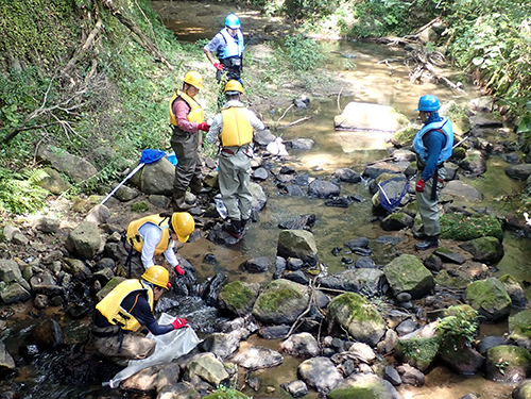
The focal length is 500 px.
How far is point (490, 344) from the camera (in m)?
5.148
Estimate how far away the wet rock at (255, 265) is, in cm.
647.3
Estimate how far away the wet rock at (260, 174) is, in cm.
893.8
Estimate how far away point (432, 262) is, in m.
6.508
